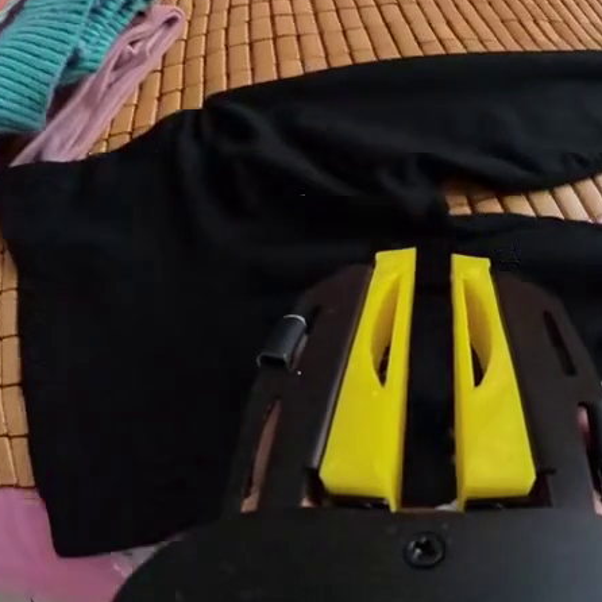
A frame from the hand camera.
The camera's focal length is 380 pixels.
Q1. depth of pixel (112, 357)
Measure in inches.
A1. 12.1 inches

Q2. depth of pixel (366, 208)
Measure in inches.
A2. 11.1 inches

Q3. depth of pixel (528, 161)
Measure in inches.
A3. 11.3 inches

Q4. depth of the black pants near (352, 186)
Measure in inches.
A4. 11.4 inches

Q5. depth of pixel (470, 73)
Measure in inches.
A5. 12.9 inches

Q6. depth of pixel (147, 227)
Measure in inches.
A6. 13.0 inches

